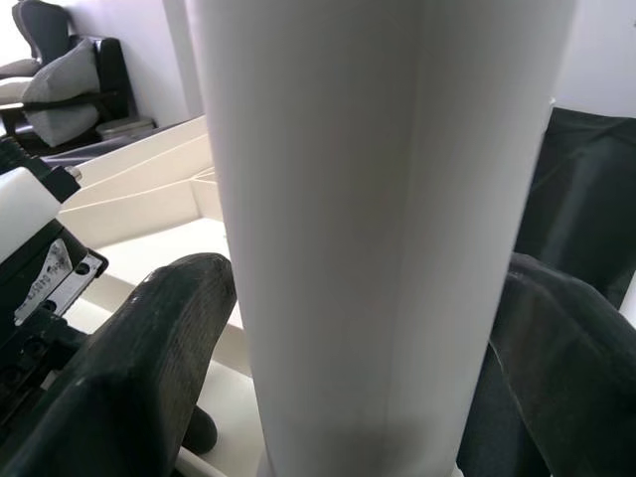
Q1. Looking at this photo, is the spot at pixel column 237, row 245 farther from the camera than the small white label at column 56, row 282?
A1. No.

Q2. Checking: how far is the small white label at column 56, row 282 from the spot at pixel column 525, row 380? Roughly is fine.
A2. 0.13 m.

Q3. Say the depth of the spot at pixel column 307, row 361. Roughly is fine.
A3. 0.06 m.

